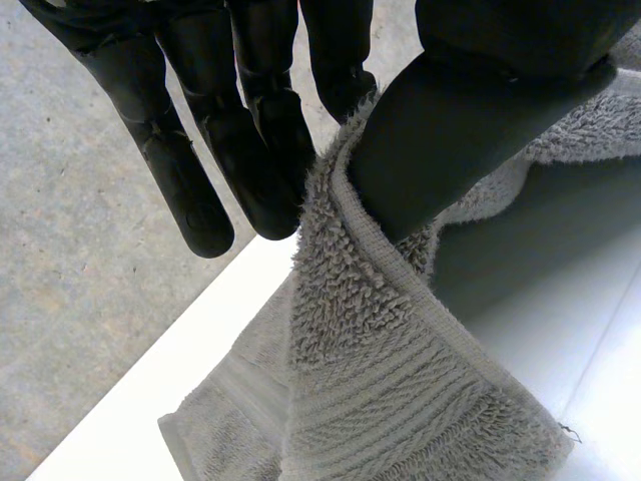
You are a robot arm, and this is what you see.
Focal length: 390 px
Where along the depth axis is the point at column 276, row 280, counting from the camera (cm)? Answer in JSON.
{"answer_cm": 51}
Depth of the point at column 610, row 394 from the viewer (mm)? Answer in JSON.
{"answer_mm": 169}
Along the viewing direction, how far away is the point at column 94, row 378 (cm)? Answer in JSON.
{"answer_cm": 57}
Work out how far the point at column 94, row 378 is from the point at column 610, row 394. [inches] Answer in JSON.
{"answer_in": 25}
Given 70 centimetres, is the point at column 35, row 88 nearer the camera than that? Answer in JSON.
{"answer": true}
